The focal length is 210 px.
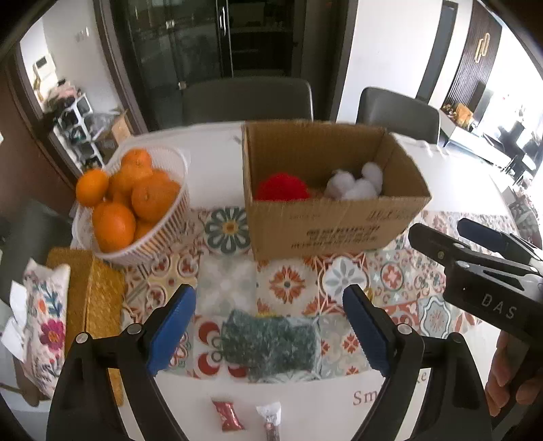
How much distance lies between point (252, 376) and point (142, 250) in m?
0.244

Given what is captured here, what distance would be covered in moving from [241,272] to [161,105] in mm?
1572

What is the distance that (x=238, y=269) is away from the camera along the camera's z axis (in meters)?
0.317

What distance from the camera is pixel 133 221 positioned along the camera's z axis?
25.8 cm

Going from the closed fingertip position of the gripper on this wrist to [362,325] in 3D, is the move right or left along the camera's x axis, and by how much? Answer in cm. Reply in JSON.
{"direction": "right", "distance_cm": 4.5}

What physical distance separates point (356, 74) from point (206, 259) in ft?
4.572

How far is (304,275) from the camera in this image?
31.3 cm

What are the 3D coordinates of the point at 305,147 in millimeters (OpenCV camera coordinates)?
(57, -129, 301)

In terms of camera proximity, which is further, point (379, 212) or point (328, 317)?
point (328, 317)

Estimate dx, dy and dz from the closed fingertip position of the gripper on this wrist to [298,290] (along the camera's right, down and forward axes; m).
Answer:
(0.044, 0.055, 0.170)

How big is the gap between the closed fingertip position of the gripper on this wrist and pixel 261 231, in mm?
109

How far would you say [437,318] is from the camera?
26.3cm

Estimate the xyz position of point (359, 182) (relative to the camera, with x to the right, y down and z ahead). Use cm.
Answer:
(14.9, -7.9, 31.6)

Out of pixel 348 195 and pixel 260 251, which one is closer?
pixel 260 251

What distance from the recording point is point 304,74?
119.8 centimetres

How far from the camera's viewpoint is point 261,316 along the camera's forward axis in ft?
0.927

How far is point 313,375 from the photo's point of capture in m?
0.238

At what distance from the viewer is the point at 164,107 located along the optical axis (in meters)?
1.249

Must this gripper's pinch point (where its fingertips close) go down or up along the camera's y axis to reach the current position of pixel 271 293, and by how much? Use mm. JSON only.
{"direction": "down", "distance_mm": 59}

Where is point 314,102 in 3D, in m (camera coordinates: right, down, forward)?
(0.360, -1.016, 1.404)

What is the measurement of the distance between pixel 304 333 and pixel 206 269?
17.8cm

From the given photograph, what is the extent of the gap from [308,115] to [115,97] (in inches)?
57.58

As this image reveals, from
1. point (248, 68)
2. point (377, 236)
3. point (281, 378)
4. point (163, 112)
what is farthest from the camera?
point (248, 68)

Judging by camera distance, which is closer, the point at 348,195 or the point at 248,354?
the point at 248,354

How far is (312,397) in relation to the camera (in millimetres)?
220

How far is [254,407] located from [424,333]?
0.983 ft

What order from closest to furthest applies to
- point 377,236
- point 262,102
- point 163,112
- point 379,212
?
point 379,212 < point 377,236 < point 262,102 < point 163,112
